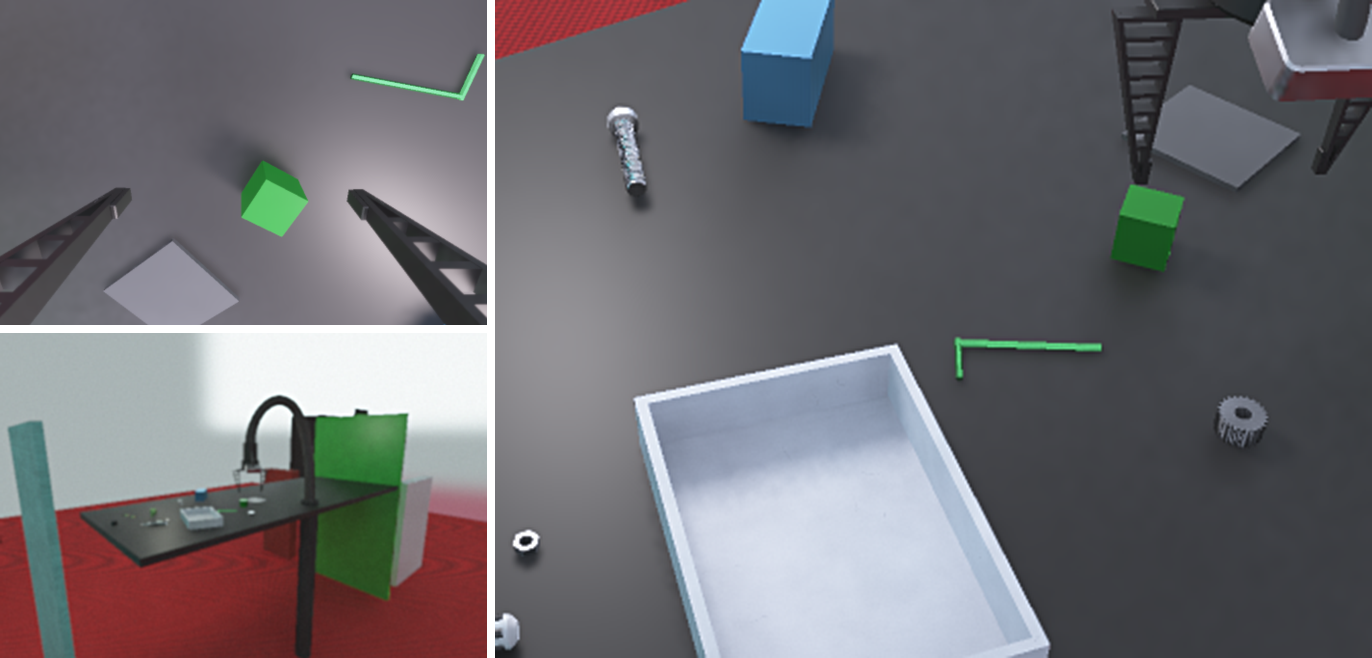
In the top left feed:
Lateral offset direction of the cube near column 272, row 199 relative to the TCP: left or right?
right
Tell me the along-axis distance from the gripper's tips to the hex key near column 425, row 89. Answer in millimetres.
73 millimetres
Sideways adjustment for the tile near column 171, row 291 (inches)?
left: 2.4 inches
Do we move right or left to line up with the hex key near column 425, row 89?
right
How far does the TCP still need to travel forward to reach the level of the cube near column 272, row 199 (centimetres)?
4.5 centimetres
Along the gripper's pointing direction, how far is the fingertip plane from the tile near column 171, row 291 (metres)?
0.075 metres
